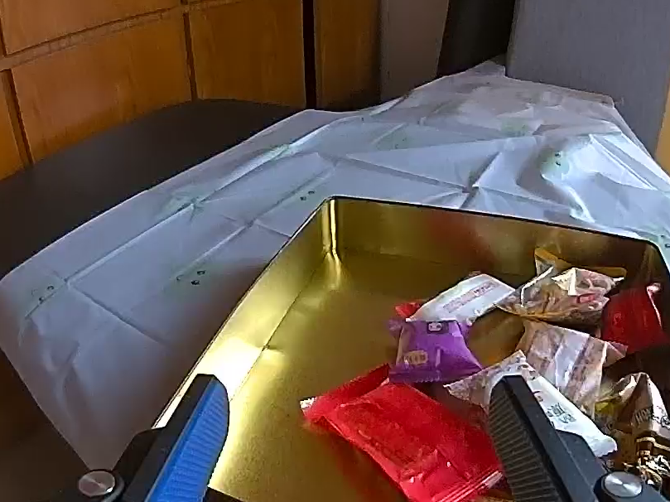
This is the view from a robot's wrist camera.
To hold on to the long red candy wrapper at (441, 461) with a single half-width crop, which side should I cut away, left or right?
1: left
2: right
Answer: 1
In a top-to-bottom list of what's in the photo, would the purple packet at (431, 349) be placed ahead of the long red candy wrapper?
1: yes
2: no
Answer: 1
After turning this image 90 degrees to the left, is the long red candy wrapper in the top or bottom half?
1: bottom
2: top
Answer: 2
